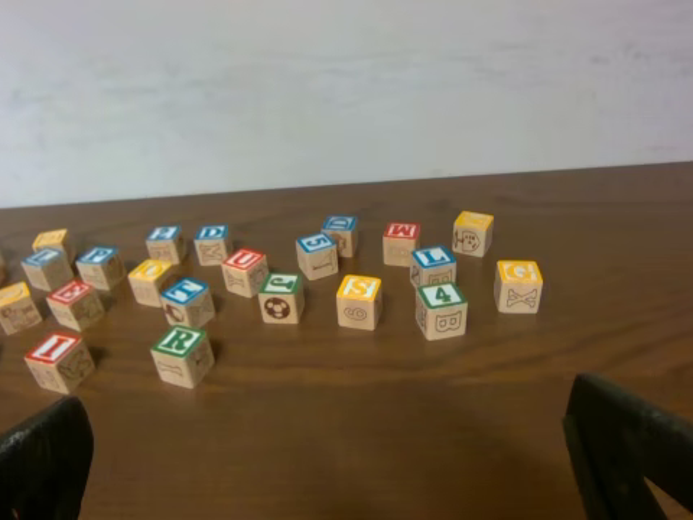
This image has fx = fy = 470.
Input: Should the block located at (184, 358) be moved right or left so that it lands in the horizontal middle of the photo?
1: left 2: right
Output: 2
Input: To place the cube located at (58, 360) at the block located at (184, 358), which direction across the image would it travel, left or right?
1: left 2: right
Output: 2
